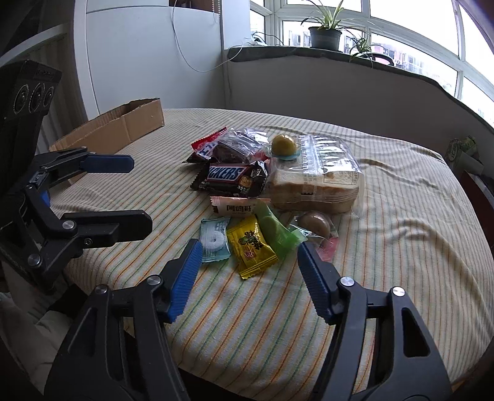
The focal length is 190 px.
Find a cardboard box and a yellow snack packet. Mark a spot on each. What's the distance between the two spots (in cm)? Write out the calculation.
Cardboard box: pixel (107, 134), depth ≈ 25.4 cm
Yellow snack packet: pixel (254, 254), depth ≈ 12.5 cm
Offset across the image ≈ 29.0 cm
Depth offset = 25.4 − 12.5 = 12.9 cm
Distance = √(offset across the image² + depth offset²) = √(29.0² + 12.9²) = 31.7 cm
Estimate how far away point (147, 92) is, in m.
0.472
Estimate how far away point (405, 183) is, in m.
0.194
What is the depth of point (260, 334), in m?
0.090
